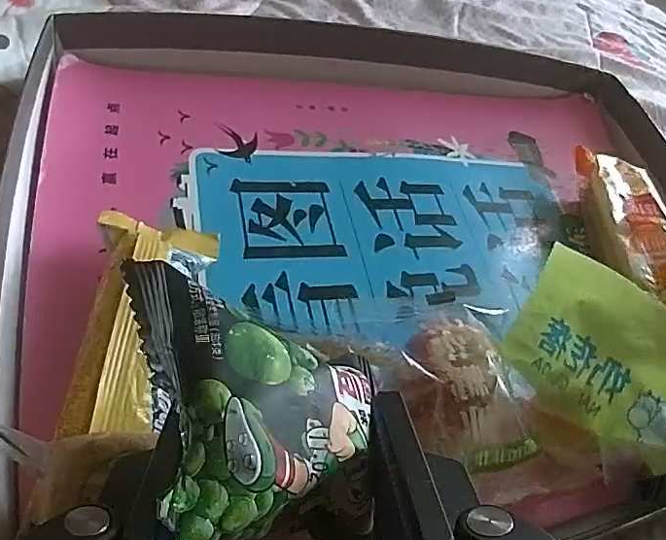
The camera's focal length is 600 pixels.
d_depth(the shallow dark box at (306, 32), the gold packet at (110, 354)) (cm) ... 11.3
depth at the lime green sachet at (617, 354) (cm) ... 16.2
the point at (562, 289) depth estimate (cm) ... 18.1
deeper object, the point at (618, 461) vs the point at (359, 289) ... point at (359, 289)
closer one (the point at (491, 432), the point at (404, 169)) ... point at (491, 432)
